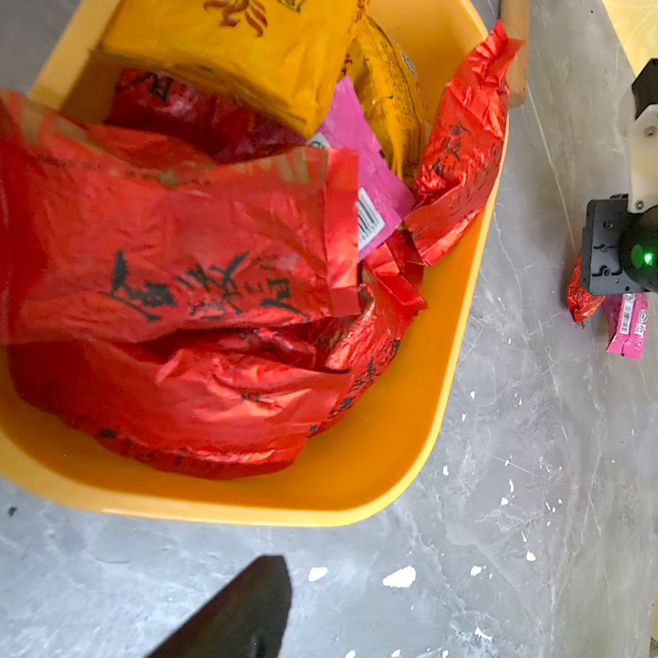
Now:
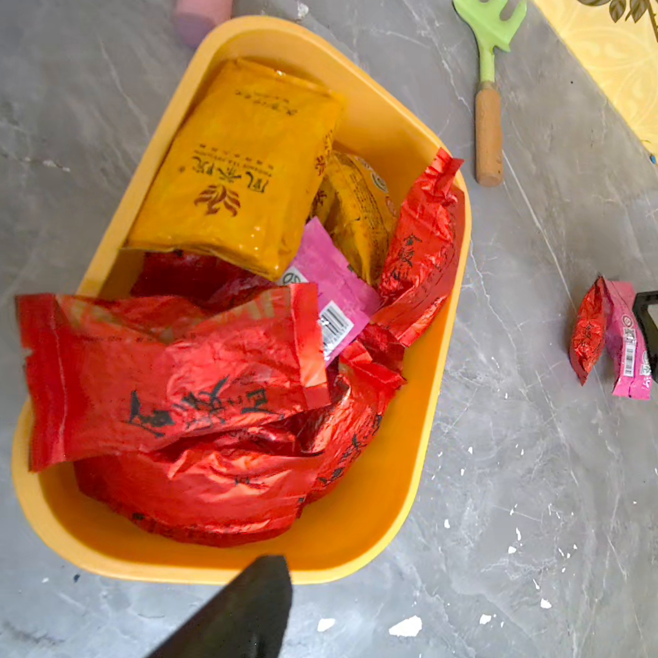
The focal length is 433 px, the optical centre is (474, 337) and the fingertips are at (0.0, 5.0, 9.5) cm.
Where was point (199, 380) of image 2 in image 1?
[211, 249]
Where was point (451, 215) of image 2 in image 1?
[502, 109]
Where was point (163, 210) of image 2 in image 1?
[156, 9]
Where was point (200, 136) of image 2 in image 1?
out of view
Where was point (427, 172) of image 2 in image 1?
[478, 50]
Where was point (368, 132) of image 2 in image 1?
out of view
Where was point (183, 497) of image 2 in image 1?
[172, 412]
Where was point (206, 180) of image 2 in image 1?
out of view
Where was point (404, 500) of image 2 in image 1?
[423, 443]
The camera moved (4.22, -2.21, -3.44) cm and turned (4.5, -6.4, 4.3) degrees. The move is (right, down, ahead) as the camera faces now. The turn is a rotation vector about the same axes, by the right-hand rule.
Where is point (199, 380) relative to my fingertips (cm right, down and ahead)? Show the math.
Same point in image 1: (211, 249)
Lens distortion: small, but non-square pixels can throw off triangulation
Depth by eye ~ 15.6 cm
Right of the camera = (x - centre x) * depth / focal length = (199 - 474) * 15.6 / 433 = -9.9 cm
Down from the camera = (y - centre y) * depth / focal length = (380 - 337) * 15.6 / 433 = 1.5 cm
Offset = (right, down, depth) - fingertips = (-9.9, 1.5, 15.6) - (0.0, 5.0, 9.5) = (-9.9, -3.5, 6.1) cm
Would closing now pinch that exact spot? no
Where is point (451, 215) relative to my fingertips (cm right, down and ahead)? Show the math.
Same point in image 1: (502, 109)
Lens distortion: small
Without the rotation = (502, 109) rotated by (-4.5, 6.4, -4.3) degrees = (534, 145)
Disparity in x = 534 - 451 = 83 px
Pixels from centre = 534 - 474 = 60 px
Depth = (focal length * move right - pixels from centre * move ahead) / disparity = (433 * 4.22 - 60 * (-3.44)) / 83 = (1827.26 - (-206.4)) / 83 = 2033.66 / 83 = 24.5 cm
Right of the camera ~ -1.3 cm
Down from the camera ~ -6.5 cm
Offset = (right, down, depth) - fingertips = (-1.3, -6.5, 24.5) - (0.0, 5.0, 9.5) = (-1.3, -11.5, 15.0) cm
Would closing now pinch that exact spot? no
